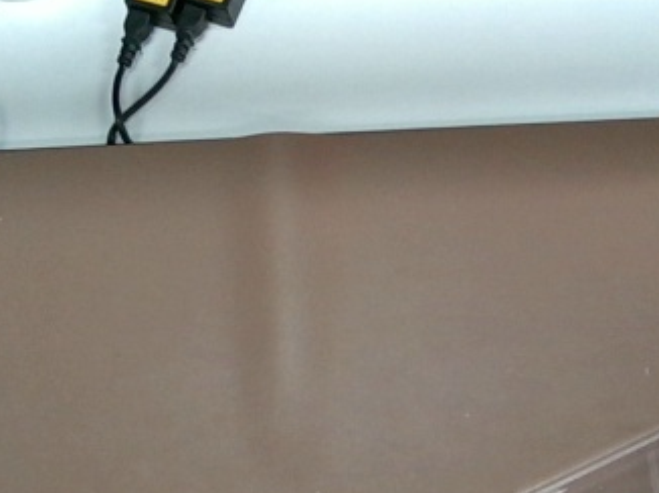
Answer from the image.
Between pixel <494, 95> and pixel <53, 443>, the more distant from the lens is pixel <494, 95>.
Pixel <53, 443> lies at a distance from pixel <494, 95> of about 44.9 centimetres.
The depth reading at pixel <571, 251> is 62.8 centimetres.
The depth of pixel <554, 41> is 68.6 centimetres.
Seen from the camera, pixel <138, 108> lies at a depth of 67.8 centimetres.
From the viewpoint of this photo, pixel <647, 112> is 68.7 centimetres away.
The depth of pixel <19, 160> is 67.4 centimetres.
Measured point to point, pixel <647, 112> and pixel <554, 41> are 10.0 centimetres apart.
